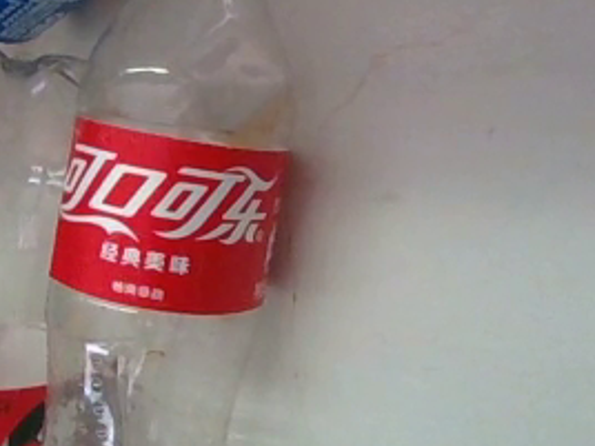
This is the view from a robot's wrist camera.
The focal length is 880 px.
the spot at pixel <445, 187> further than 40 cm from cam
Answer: no
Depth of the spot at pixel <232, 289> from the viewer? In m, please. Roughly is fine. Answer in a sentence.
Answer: Seen from the camera, the spot at pixel <232, 289> lies at a depth of 0.24 m.
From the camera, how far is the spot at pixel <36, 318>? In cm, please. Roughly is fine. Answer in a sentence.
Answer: The depth of the spot at pixel <36, 318> is 29 cm.
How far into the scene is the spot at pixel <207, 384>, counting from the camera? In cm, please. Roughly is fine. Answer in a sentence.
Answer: The spot at pixel <207, 384> lies at roughly 25 cm from the camera.
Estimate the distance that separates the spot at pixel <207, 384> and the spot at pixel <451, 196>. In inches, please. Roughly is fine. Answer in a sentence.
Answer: The segment joining the spot at pixel <207, 384> and the spot at pixel <451, 196> has a length of 3 in.
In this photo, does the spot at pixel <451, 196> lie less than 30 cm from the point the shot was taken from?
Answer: yes
